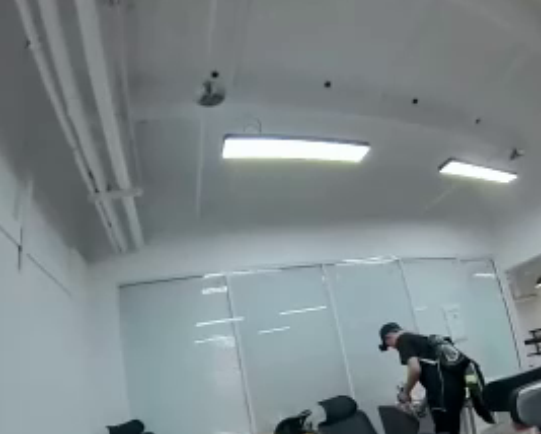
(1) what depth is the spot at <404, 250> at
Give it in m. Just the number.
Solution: 3.99
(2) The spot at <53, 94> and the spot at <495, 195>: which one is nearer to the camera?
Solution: spot at <53, 94>
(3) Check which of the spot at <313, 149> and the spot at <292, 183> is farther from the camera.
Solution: spot at <292, 183>
